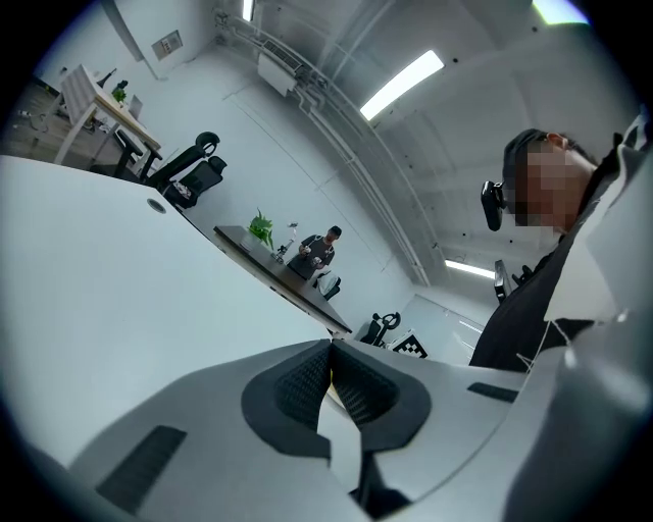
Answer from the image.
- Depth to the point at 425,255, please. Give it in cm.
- It's 405.8 cm away.
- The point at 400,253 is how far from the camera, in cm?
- It's about 405.6 cm away.
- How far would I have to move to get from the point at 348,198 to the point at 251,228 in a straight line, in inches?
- My estimate is 109.8 in.
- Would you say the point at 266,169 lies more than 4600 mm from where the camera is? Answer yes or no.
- no
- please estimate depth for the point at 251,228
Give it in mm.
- It's roughly 802 mm from the lens.
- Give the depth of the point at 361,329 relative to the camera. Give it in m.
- Depth: 3.954 m.
